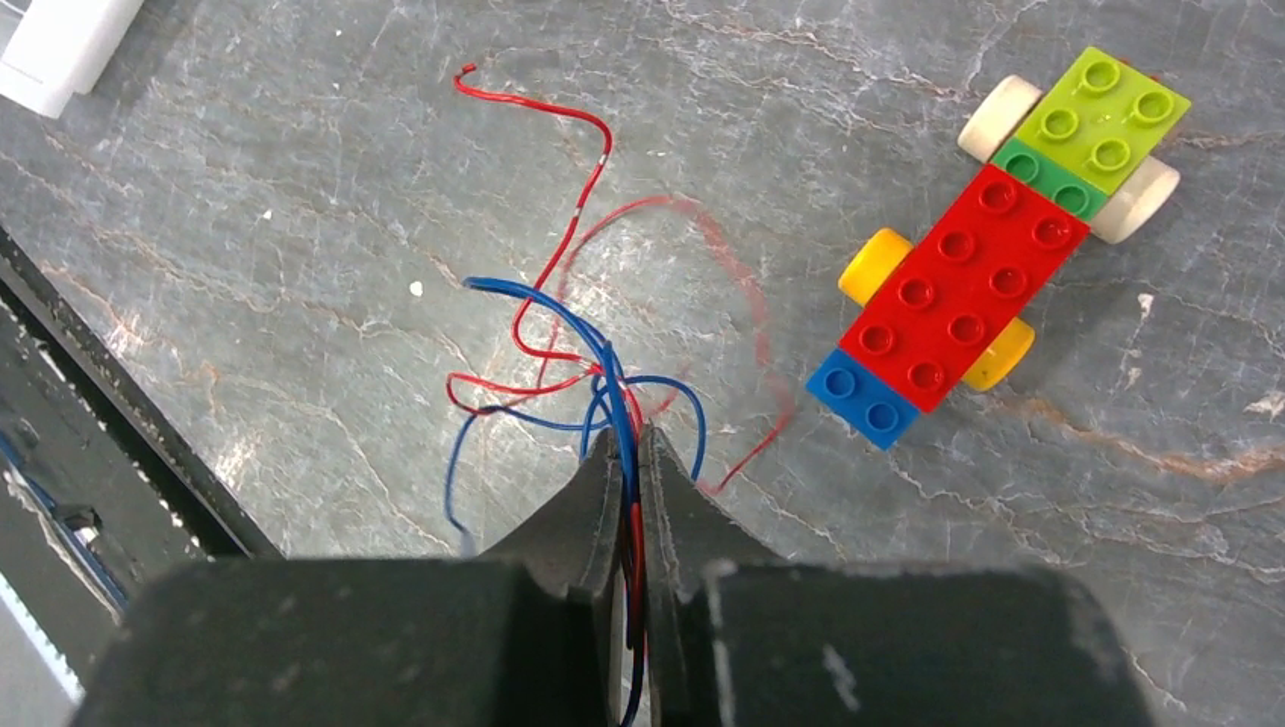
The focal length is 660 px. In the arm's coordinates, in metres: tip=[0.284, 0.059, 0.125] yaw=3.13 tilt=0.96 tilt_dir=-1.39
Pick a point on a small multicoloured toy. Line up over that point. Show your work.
Small multicoloured toy: at (1073, 180)
Going straight down, the gripper lands at: (716, 420)
Offset right in the image ≈ 0.112 m
Offset up in the image ≈ 0.071 m
Image right, in the arm's axes = (cos(yaw), sin(yaw)) = (cos(3.13), sin(3.13)) = (-1.000, 0.012)
Image up, in the arm's axes = (-sin(yaw), cos(yaw)) = (-0.012, -1.000)
Move = offset right × image right + offset up × image up = 0.112 × (-1.000, 0.012) + 0.071 × (-0.012, -1.000) = (-0.113, -0.070) m
Goal = tip + move = (0.284, 0.059) + (-0.113, -0.070) = (0.171, -0.011) m
Distance to move = √((-0.113)² + (-0.070)²) = 0.133 m
Lined up before moving (within 0.02 m)? 0.133 ≥ 0.02, so no
